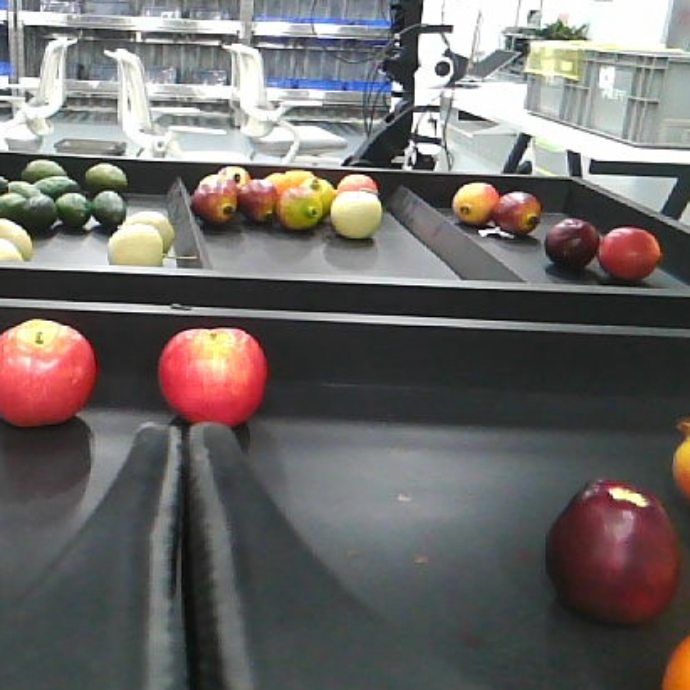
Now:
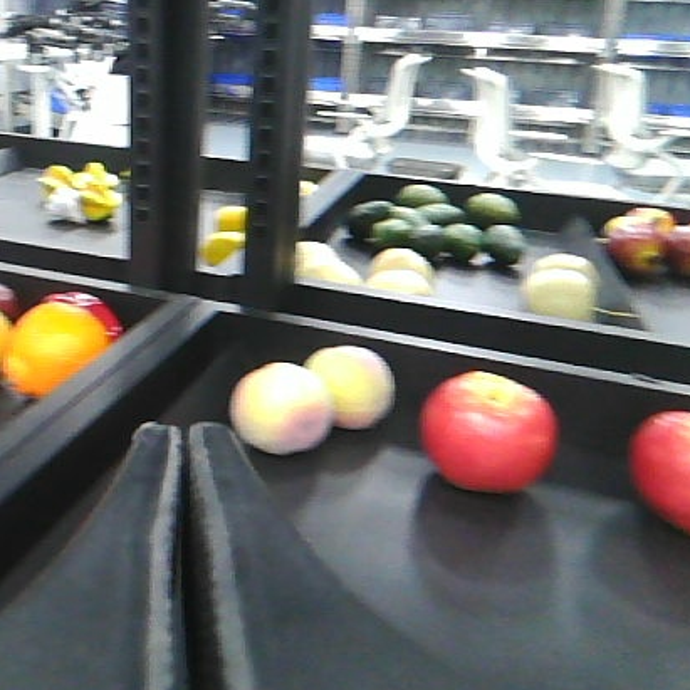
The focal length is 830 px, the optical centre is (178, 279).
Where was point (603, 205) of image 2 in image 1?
[198, 167]
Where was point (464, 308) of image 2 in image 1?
[41, 266]
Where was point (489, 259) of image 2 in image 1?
[95, 223]
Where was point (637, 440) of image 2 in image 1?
[161, 358]
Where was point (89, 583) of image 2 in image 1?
on the gripper
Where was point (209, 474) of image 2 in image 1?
on the gripper
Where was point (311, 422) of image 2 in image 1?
out of view
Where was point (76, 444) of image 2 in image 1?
out of view
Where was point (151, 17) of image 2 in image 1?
out of view
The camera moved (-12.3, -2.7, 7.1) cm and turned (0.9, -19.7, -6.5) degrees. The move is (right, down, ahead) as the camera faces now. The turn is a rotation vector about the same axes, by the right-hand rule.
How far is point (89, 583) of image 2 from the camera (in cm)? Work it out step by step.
In image 1: it moves with the camera, so can't triangulate
Estimated depth ≈ 7.7 cm
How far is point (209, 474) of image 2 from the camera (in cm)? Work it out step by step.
In image 1: it moves with the camera, so can't triangulate
Estimated depth ≈ 10.0 cm
